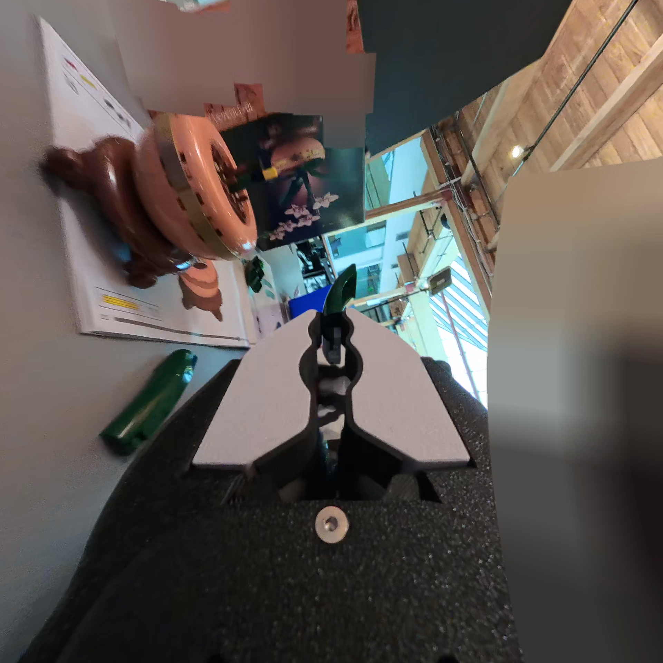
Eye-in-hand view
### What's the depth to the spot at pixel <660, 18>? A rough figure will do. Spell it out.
One hundred ninety-six centimetres.

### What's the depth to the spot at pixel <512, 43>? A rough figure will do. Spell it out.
Forty-five centimetres.

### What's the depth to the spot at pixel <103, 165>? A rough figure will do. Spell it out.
Fourteen centimetres.

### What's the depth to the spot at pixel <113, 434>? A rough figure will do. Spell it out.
Thirteen centimetres.

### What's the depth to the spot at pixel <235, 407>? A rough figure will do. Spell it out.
Eight centimetres.

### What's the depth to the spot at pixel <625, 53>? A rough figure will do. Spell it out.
Two hundred twenty-one centimetres.

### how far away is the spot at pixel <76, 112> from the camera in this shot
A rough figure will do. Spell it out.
Sixteen centimetres.

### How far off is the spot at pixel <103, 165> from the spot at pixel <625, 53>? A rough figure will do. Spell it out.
Three hundred eighty-five centimetres.

